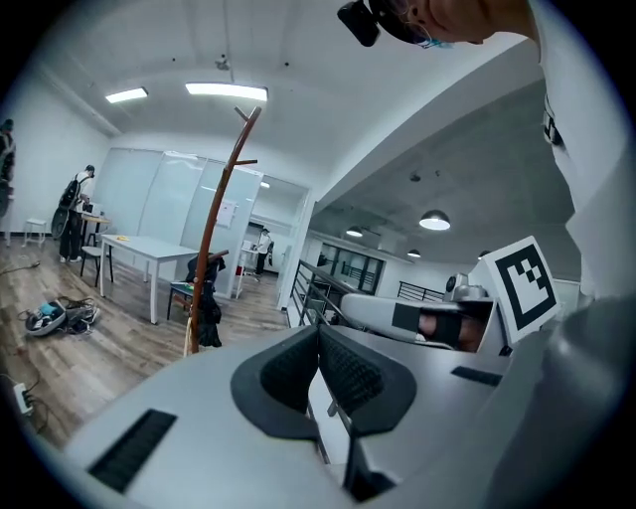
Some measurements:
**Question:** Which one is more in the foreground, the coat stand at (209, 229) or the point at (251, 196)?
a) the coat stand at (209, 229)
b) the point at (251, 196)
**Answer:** a

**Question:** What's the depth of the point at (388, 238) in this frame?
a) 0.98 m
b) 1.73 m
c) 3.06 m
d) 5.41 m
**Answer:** d

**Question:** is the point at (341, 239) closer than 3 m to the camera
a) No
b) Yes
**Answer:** a

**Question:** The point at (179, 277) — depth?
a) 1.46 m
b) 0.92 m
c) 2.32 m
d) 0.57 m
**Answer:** c

